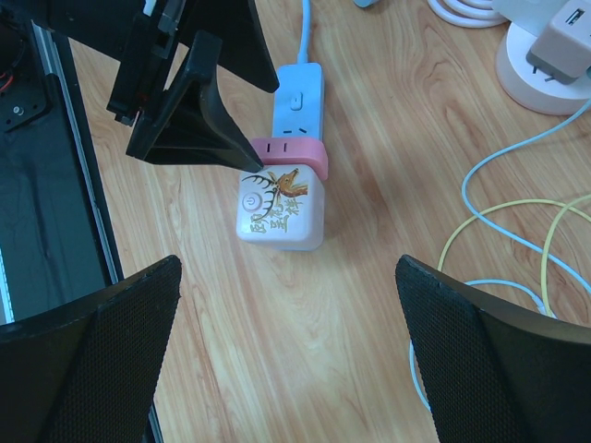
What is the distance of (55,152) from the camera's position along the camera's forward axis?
412 mm

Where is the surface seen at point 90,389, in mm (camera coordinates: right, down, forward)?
(-47, 40, 83)

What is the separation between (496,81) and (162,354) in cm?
34.0

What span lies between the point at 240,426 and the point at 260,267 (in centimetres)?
14.4

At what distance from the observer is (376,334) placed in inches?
11.96

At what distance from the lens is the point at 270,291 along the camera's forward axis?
33.1 centimetres

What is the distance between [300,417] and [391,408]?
0.077m

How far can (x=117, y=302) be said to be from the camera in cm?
9.7

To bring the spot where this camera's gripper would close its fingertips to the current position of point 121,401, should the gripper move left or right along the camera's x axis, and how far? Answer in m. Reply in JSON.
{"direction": "left", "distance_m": 0.046}

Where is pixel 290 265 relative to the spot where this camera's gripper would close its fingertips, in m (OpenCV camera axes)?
(0.000, 0.022, 0.182)

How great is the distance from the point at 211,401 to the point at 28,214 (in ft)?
0.972

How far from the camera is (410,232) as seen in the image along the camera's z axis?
0.311 metres

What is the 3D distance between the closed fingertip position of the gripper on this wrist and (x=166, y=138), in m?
0.111

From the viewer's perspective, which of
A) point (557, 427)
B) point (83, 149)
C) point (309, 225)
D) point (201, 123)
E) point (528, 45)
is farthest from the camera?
point (83, 149)

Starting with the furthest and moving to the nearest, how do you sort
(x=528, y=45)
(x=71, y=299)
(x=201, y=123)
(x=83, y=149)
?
1. (x=83, y=149)
2. (x=71, y=299)
3. (x=528, y=45)
4. (x=201, y=123)

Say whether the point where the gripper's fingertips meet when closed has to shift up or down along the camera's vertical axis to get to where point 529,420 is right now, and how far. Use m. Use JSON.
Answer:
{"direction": "down", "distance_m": 0.019}

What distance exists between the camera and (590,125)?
0.953 ft

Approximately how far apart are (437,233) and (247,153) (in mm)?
180

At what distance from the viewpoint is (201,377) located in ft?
1.094

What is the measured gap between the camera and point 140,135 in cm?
18.5

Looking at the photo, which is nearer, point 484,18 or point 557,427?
point 557,427

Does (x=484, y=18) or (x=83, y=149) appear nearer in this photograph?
(x=484, y=18)

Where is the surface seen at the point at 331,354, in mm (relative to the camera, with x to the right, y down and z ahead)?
(34, 117, 310)

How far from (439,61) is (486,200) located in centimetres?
13.7

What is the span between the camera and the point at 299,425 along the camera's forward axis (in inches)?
12.07

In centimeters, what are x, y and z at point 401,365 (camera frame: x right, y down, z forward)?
(9.1, 12.1, 29.6)

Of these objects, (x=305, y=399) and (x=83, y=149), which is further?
(x=83, y=149)
